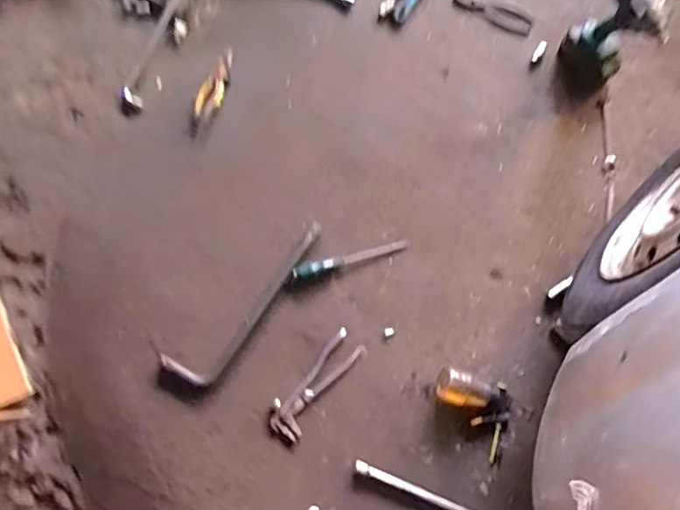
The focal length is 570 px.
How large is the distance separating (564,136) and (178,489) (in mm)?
1147

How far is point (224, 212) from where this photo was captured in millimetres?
1345

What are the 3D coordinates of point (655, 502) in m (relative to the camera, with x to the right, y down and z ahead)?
(0.238, 0.187, 0.426)

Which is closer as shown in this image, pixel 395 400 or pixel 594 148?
pixel 395 400

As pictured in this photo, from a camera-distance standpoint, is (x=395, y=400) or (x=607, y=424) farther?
(x=395, y=400)

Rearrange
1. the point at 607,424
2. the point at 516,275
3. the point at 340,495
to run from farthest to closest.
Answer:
the point at 516,275, the point at 340,495, the point at 607,424

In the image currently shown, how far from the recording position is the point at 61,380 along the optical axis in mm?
1294

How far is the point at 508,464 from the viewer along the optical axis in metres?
1.187

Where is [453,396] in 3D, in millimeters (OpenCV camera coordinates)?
(230, 286, 1151)

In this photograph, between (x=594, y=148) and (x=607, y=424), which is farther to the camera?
(x=594, y=148)

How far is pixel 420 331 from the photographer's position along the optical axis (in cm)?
122.9

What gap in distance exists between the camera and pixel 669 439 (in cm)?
44.0

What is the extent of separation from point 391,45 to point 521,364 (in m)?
0.794

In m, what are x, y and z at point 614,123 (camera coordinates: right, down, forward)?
(0.645, -0.308, 1.332)

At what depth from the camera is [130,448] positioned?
116.8 cm

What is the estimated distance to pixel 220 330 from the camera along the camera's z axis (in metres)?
1.241

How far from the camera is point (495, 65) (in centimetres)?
136.6

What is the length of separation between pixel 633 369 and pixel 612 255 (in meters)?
0.562

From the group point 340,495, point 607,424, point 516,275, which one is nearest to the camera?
point 607,424

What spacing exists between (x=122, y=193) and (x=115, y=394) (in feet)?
1.504

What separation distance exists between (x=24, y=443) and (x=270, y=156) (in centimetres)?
80.6

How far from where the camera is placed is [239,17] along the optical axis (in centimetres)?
145.4

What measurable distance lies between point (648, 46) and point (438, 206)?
64.5cm
